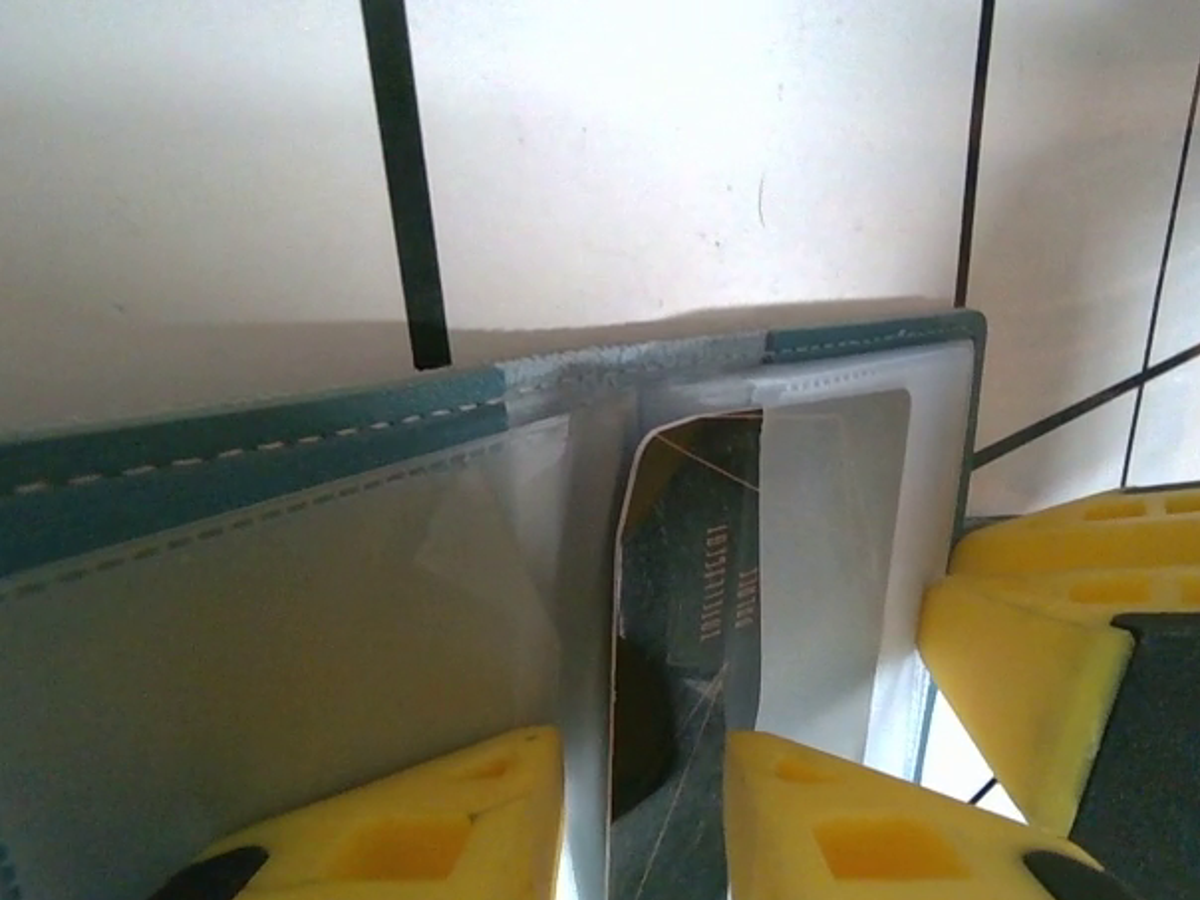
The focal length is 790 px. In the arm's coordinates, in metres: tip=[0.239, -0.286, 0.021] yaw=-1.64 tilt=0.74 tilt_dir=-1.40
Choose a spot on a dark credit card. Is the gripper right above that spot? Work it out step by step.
Dark credit card: pixel (686, 599)
Spot straight below the gripper: (643, 767)
Offset right in the image ≈ 0.007 m
Offset up in the image ≈ 0.021 m
Image right, in the arm's axes = (cos(yaw), sin(yaw)) = (cos(-1.64), sin(-1.64)) = (-0.069, -0.998)
Image up, in the arm's axes = (-sin(yaw), cos(yaw)) = (0.998, -0.069)
Move = offset right × image right + offset up × image up = 0.007 × (-0.069, -0.998) + 0.021 × (0.998, -0.069) = (0.020, -0.008) m
Target = tip + move = (0.239, -0.286) + (0.020, -0.008) = (0.259, -0.294) m
Length of the move = √(0.020² + (-0.008)²) = 0.022 m
Lined up (within 0.02 m)? 0.022 ≥ 0.02, so no
